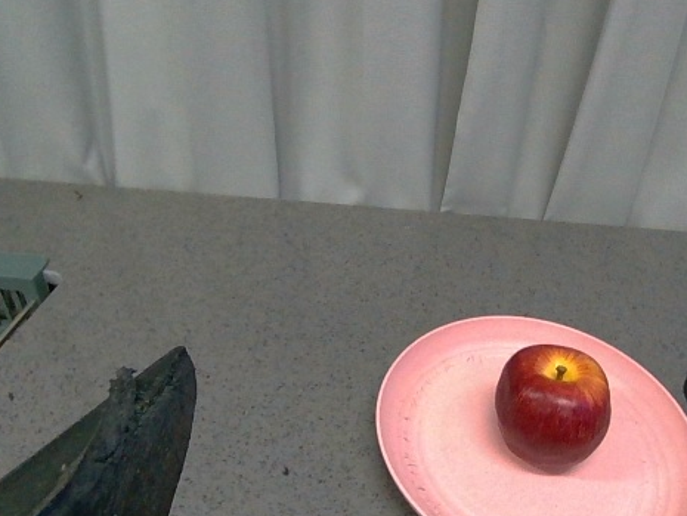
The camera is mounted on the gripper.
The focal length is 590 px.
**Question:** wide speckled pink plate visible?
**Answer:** yes

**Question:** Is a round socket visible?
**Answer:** no

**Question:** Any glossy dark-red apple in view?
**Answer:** yes

